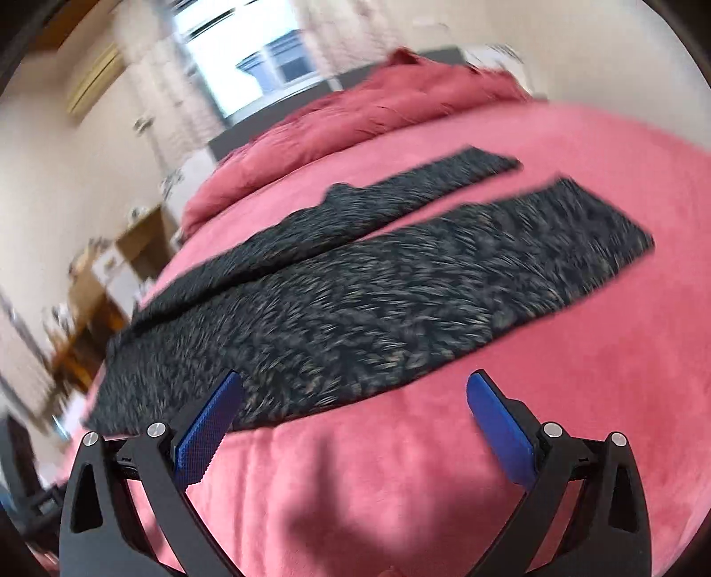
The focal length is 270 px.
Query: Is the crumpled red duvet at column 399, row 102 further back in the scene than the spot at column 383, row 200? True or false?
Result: true
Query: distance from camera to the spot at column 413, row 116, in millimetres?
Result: The camera is 992 mm from the spot at column 413, row 116.
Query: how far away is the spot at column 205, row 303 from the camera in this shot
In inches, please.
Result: That's 16 in.
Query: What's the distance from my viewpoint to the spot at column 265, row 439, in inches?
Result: Close to 8 in.
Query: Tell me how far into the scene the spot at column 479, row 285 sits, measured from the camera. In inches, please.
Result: Its depth is about 8 in.
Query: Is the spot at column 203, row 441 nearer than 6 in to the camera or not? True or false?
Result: true
